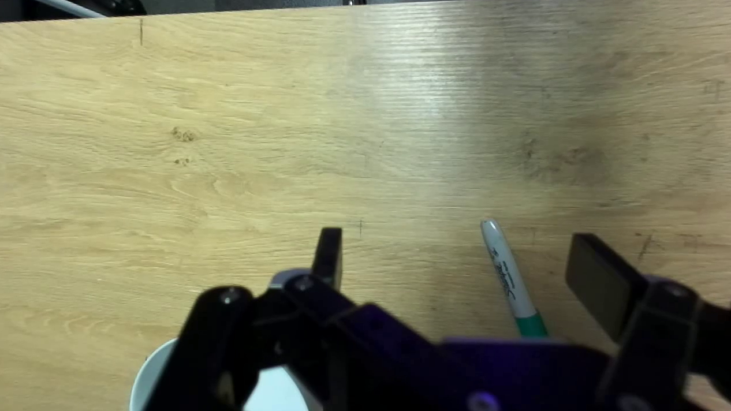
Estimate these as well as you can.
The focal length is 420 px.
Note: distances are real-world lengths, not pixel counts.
The segment joining point (88,254) and point (670,313) has a length of 528 millimetres.
For point (185,47) versus point (670,313), the deeper object is point (185,47).
Looking through the camera, point (88,254) is about 468 millimetres away.
